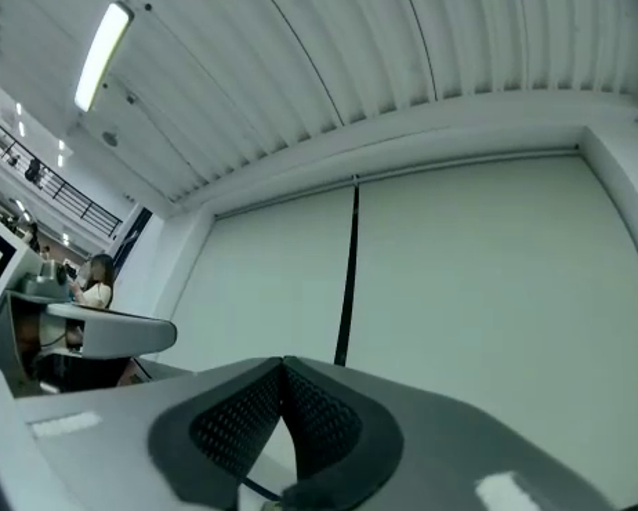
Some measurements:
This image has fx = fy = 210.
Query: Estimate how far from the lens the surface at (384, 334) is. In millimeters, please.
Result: Approximately 1005 millimeters
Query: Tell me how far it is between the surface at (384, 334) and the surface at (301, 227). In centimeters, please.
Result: Approximately 97.5 centimeters
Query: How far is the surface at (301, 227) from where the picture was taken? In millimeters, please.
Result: Approximately 1605 millimeters
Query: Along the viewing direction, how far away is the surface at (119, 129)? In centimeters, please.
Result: Approximately 147.8 centimeters
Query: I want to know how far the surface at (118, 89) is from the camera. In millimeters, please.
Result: Approximately 1075 millimeters
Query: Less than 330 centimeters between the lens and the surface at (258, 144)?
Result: Yes
